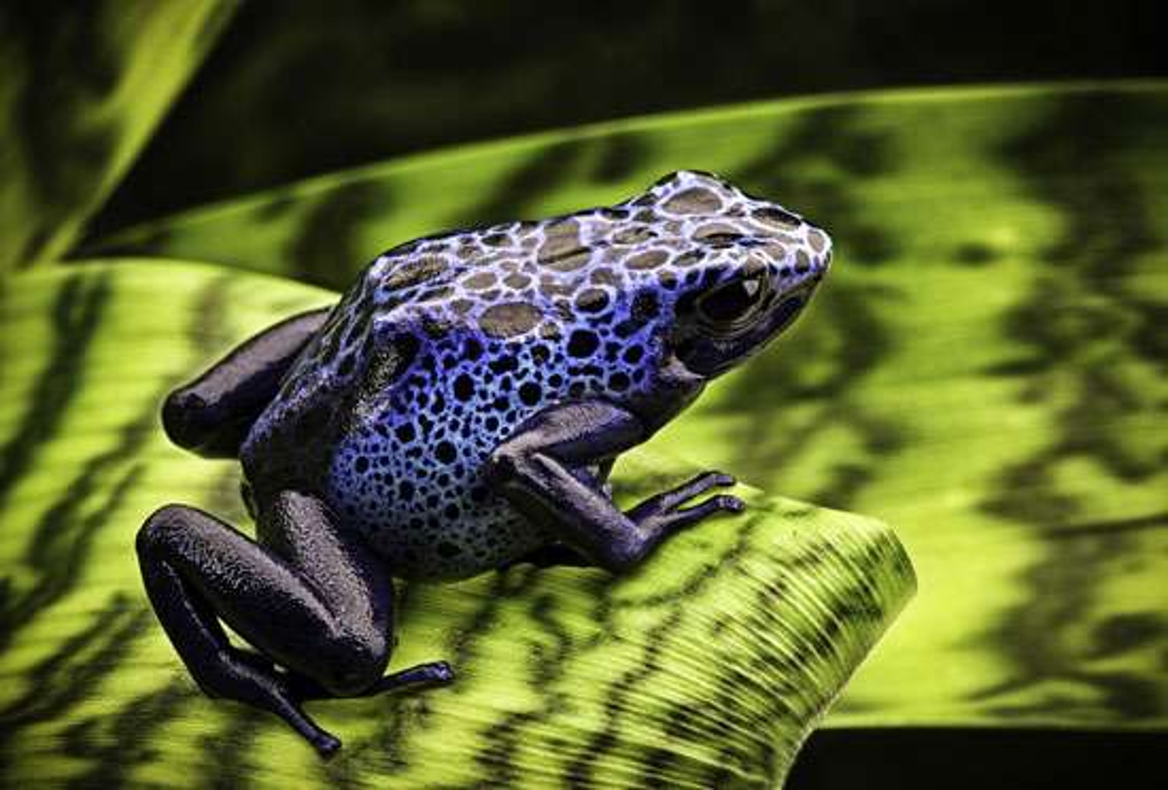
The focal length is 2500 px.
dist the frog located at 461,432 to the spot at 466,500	4 millimeters
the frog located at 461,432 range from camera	138 millimeters
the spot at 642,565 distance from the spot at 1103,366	35 millimeters
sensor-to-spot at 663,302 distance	139 millimeters
